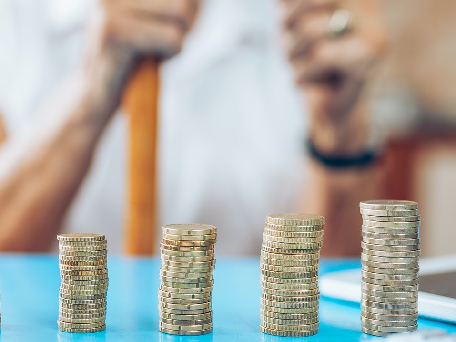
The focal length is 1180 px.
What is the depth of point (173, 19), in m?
0.946
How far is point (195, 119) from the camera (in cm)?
134.6
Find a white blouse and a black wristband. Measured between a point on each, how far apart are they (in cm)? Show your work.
White blouse: at (197, 93), depth ≈ 135.8 cm
Black wristband: at (340, 159), depth ≈ 111.8 cm
Gap in the image plane ≈ 15.4 cm
Depth gap = 135.8 - 111.8 = 24.0 cm
Total distance = √(gap in the image plane² + depth gap²) = √(15.4² + 24.0²) = 28.5 cm
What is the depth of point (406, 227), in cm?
67.0
